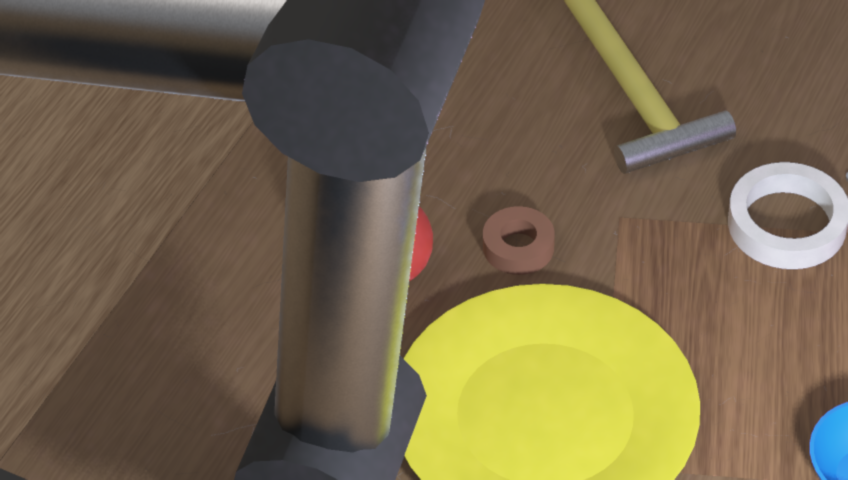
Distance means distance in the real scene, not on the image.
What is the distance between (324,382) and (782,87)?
2.461 feet

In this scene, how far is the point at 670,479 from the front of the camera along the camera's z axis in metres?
1.680

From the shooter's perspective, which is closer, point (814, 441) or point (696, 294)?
point (814, 441)

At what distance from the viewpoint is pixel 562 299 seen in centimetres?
180.6

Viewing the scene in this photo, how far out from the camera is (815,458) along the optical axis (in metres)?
1.677

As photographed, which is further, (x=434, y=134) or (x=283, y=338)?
(x=434, y=134)

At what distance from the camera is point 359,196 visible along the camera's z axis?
1.248 meters

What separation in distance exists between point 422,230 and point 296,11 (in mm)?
658

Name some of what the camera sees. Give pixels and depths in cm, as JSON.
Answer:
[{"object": "plate", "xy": [551, 391], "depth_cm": 175.7}]

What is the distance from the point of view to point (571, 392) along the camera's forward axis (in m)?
1.756

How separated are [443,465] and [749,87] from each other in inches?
20.47

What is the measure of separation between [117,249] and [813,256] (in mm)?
1335

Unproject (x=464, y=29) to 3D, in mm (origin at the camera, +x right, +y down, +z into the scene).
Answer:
(23, -119, 1199)

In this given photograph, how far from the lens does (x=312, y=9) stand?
1.151 metres

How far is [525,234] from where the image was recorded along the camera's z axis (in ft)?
6.152

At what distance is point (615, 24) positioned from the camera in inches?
80.62

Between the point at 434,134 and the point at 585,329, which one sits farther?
the point at 434,134

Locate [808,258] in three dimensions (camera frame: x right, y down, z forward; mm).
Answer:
(332, 16, 1833)
